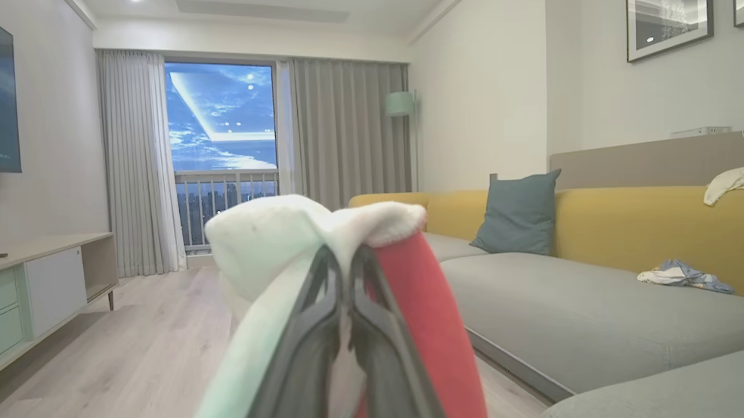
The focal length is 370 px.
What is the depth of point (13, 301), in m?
1.288
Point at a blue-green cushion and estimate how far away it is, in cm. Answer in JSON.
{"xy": [517, 211], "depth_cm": 185.9}
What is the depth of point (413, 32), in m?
3.674
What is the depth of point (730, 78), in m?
1.513
